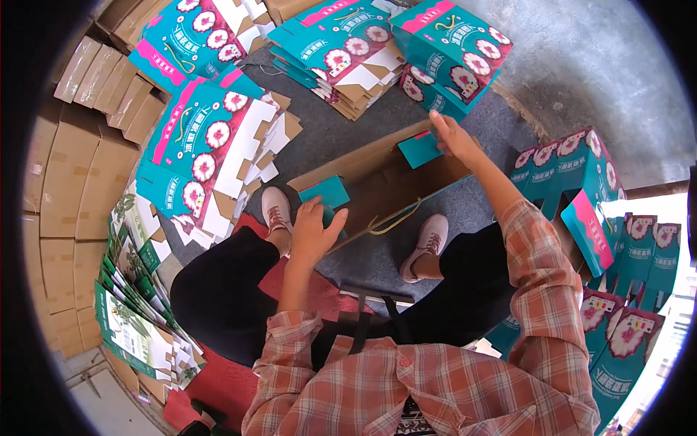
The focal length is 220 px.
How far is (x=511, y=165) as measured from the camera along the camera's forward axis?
0.799 meters

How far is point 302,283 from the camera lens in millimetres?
338

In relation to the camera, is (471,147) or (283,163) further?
(283,163)

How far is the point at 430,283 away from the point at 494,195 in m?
0.504

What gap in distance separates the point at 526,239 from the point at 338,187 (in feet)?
1.238

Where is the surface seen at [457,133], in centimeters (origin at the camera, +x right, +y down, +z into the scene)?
(16.2, -14.7, 35.1)

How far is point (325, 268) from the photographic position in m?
0.719

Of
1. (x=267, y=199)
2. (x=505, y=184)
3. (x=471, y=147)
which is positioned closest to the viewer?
(x=505, y=184)

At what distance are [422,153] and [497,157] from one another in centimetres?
54.8

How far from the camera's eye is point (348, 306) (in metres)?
0.711

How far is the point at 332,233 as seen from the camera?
1.222 ft

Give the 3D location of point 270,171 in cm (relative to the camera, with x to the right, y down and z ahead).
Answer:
(-31.5, -15.3, 69.5)

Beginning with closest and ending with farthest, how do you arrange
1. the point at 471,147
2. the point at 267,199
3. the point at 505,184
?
the point at 505,184 < the point at 471,147 < the point at 267,199

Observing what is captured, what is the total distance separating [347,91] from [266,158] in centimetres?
35.6

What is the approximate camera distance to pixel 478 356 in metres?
0.218

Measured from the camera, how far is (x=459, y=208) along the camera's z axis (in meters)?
0.760

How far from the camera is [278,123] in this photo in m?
0.671

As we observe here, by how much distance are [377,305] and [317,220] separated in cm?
45.3

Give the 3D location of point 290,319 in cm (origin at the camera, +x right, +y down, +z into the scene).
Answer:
(-11.6, 16.0, 30.9)

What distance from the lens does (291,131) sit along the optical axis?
0.700 meters

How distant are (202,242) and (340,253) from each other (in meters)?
0.505

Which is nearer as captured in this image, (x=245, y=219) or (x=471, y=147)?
(x=471, y=147)

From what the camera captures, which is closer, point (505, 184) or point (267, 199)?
point (505, 184)
